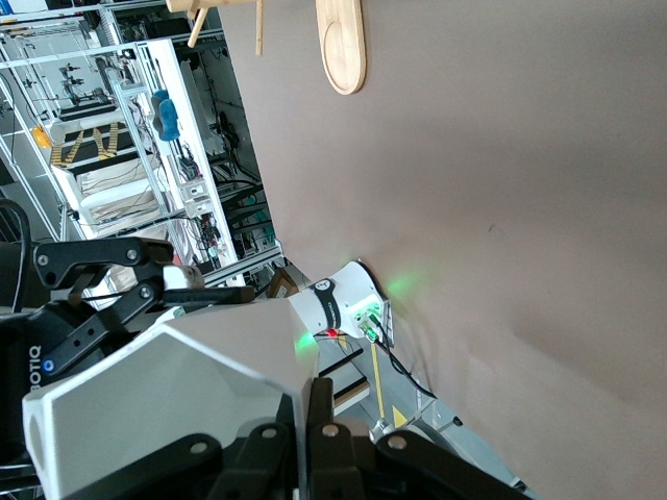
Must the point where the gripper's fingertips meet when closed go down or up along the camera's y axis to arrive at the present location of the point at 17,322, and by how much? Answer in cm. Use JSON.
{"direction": "up", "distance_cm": 2.0}

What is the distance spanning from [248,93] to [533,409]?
4.003 feet

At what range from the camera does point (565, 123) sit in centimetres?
45.0

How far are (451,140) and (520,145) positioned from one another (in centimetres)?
12.4

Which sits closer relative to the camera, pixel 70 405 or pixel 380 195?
pixel 70 405

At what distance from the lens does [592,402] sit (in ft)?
1.827

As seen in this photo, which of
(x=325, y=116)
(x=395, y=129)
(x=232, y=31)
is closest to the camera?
(x=395, y=129)

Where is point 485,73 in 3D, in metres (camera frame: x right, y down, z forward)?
(0.193, -0.231, 0.519)

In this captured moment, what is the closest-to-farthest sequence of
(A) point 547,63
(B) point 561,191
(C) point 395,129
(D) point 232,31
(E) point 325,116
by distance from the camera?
1. (A) point 547,63
2. (B) point 561,191
3. (C) point 395,129
4. (E) point 325,116
5. (D) point 232,31

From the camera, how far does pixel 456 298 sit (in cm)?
74.6

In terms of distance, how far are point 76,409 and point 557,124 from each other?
51.1 cm

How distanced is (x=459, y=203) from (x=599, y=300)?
24.5cm

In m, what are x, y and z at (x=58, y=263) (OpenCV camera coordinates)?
(-0.167, 0.007, 0.241)

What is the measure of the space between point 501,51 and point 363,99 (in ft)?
1.090

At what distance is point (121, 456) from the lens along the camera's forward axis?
0.152 meters

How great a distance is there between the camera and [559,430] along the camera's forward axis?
63.5 cm

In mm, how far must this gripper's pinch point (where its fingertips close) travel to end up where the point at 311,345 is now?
27

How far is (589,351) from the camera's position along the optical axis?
1.738ft

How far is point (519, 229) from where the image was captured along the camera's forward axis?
1.838ft

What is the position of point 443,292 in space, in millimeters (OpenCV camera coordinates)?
(206, 78, 777)

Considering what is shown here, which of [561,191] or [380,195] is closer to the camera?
[561,191]

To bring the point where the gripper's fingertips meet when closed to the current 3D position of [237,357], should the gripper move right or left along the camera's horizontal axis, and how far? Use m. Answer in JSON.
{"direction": "left", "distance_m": 0.024}

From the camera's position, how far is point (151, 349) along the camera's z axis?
0.155m

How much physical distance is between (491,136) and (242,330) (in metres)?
0.498

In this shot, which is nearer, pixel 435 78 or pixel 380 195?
pixel 435 78

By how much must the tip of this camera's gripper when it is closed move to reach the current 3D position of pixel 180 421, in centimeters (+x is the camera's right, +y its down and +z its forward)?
(-5.4, 1.1, 0.3)

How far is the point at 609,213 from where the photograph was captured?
0.442 meters
